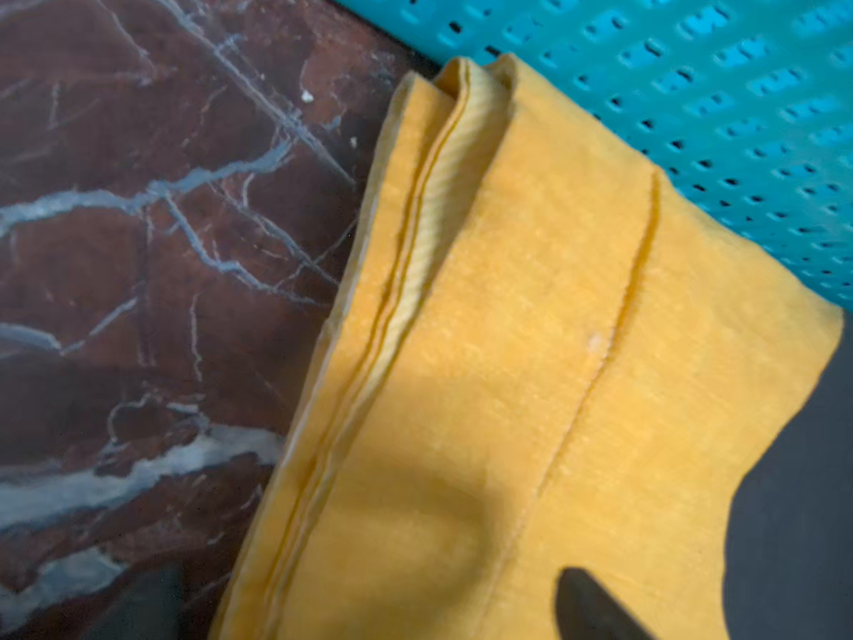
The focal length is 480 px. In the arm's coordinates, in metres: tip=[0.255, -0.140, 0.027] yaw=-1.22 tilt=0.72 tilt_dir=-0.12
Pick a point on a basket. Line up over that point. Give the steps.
Basket: at (808, 45)
Going straight down, the gripper lands at: (363, 594)
Offset right in the picture ≈ 0.067 m
Offset up in the picture ≈ 0.095 m
Picture right, in the arm's axes = (cos(yaw), sin(yaw)) = (cos(-1.22), sin(-1.22)) = (0.344, -0.939)
Picture up, in the arm's axes = (-sin(yaw), cos(yaw)) = (0.939, 0.344)
Move = offset right · picture right + offset up · picture up = 0.067 · (0.344, -0.939) + 0.095 · (0.939, 0.344) = (0.112, -0.030) m
Target = tip + move = (0.255, -0.140) + (0.112, -0.030) = (0.367, -0.170) m
Distance to move = √(0.112² + (-0.030)²) = 0.116 m
Lined up before moving (within 0.02 m)? 0.116 ≥ 0.02, so no
